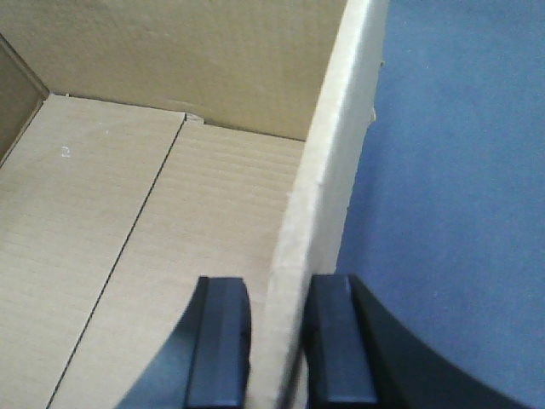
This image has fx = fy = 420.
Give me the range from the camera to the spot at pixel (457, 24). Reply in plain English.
It's about 65.2cm away.
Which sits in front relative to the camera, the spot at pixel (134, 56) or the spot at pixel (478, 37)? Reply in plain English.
The spot at pixel (134, 56), it seems.
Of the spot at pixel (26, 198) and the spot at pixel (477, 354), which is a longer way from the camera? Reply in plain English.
It would be the spot at pixel (477, 354).
